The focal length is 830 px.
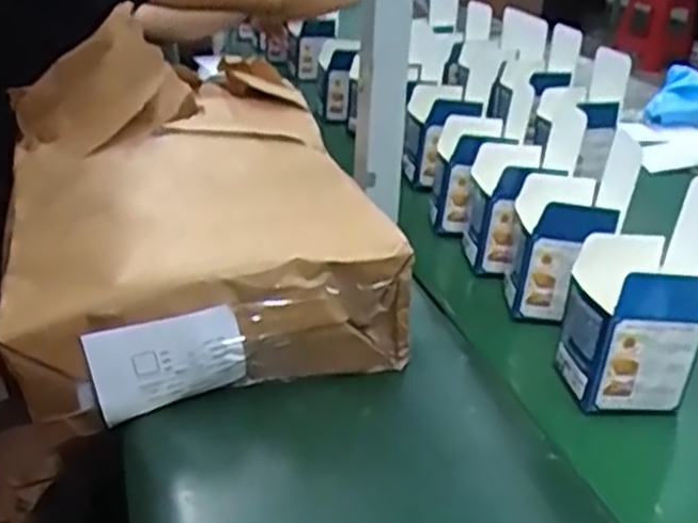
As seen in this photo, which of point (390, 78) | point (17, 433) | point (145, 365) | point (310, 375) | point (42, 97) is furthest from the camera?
point (17, 433)

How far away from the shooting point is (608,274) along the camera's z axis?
70.2cm

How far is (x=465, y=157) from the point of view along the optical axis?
0.91 metres

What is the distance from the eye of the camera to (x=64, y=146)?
0.86 meters

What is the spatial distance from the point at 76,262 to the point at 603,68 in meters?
0.71

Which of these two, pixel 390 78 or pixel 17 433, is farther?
pixel 17 433

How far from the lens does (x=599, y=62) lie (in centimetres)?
106.6

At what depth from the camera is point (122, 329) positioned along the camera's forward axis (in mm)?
610

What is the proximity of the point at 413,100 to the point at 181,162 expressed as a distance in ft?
1.17

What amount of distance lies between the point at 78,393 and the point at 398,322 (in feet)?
0.83

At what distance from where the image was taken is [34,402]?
63.0 cm

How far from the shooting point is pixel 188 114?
3.051ft

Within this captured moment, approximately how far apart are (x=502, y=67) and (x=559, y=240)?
538mm

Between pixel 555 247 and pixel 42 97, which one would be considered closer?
pixel 555 247

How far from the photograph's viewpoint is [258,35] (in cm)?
167.8

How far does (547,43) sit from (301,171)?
57.4 cm

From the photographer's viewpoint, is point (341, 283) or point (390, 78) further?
point (390, 78)

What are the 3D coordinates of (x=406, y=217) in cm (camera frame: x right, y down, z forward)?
(7.4, -5.7, 106.1)

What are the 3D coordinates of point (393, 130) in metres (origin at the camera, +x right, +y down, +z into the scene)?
(0.046, -0.133, 0.839)

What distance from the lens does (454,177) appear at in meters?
0.92

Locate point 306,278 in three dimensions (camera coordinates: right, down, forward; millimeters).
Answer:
(-33, 13, 634)

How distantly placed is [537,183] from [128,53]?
457 mm

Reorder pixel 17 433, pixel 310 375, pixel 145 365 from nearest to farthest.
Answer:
pixel 145 365
pixel 310 375
pixel 17 433
